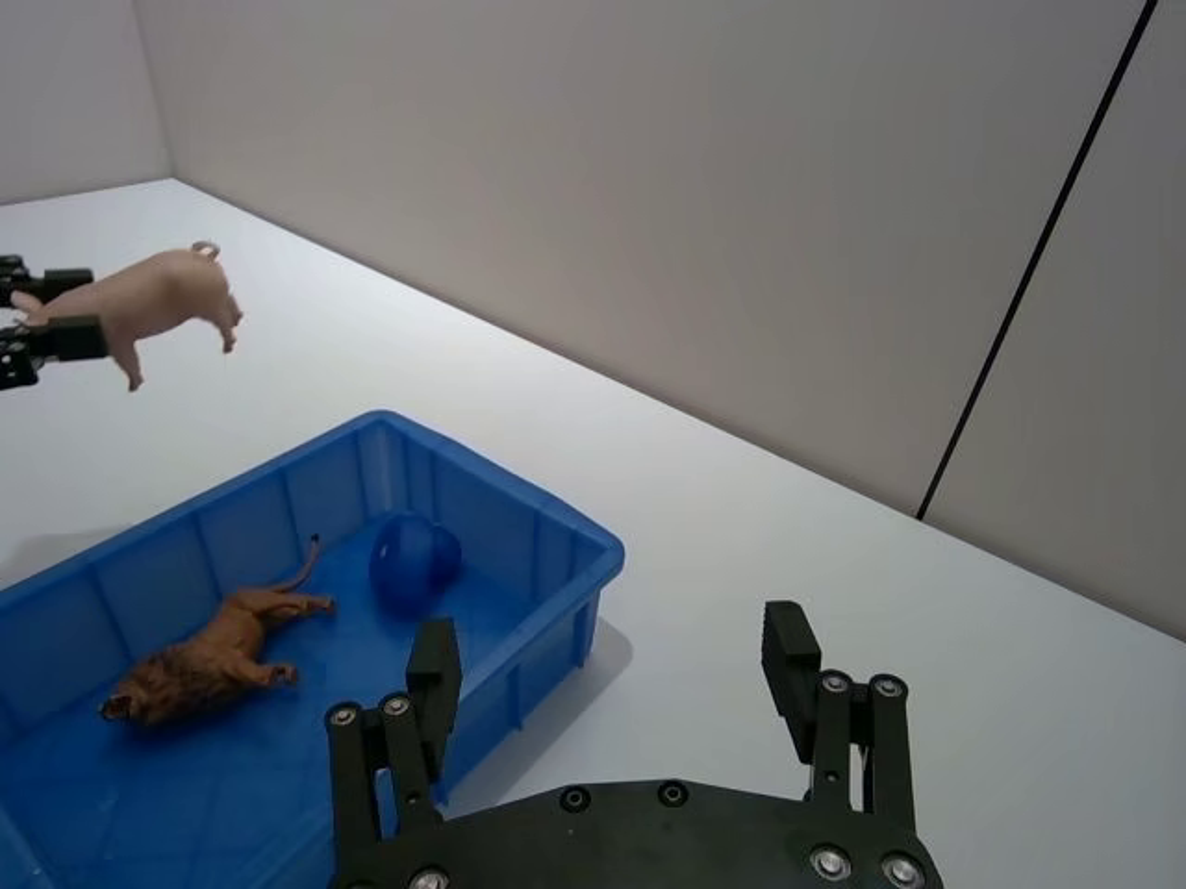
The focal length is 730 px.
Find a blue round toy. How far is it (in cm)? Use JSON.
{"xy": [417, 554], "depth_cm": 37.9}
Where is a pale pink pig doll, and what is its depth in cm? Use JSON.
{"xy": [171, 287], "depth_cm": 34.6}
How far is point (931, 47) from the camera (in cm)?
38.2
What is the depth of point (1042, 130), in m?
0.37
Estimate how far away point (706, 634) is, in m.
0.39
